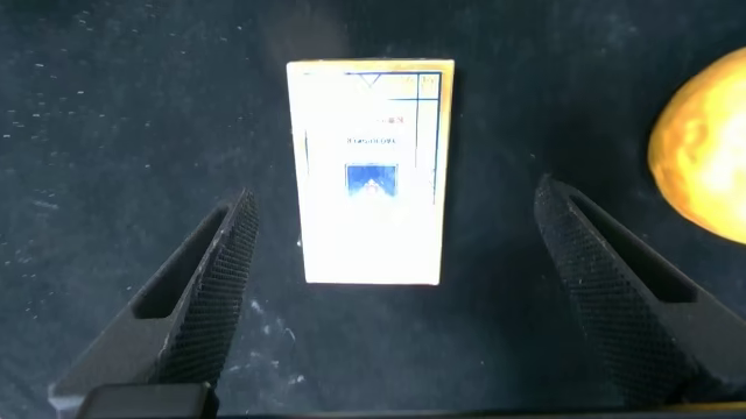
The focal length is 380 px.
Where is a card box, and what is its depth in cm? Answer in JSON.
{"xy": [372, 172], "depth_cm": 15.1}
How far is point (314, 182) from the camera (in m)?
0.154
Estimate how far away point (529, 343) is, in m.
0.202
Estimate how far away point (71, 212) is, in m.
0.186
